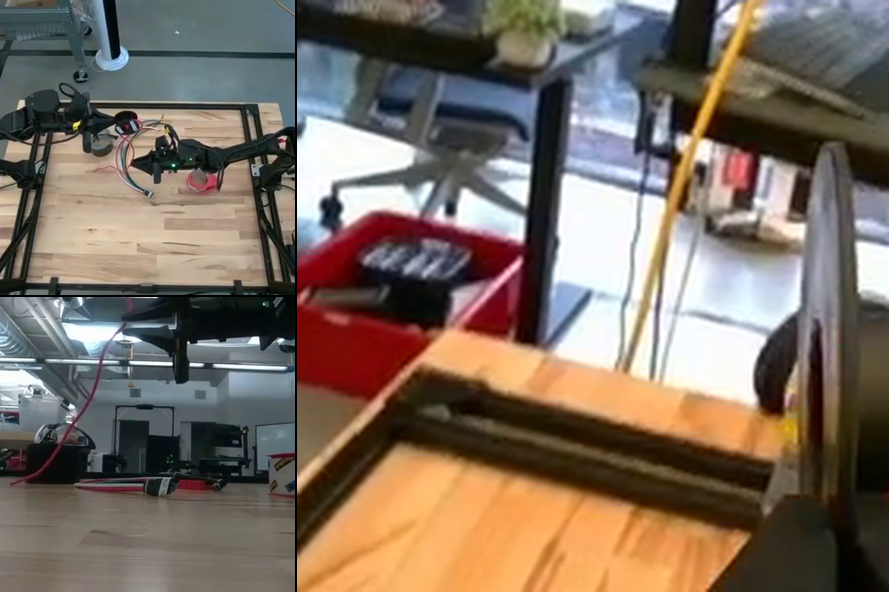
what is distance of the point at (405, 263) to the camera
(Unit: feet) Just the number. 8
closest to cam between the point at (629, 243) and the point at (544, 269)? point at (544, 269)
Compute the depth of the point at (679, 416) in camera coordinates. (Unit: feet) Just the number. 3
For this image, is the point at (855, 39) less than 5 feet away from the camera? Yep
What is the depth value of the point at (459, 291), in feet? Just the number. 8
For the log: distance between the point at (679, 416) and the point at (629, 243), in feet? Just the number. 8
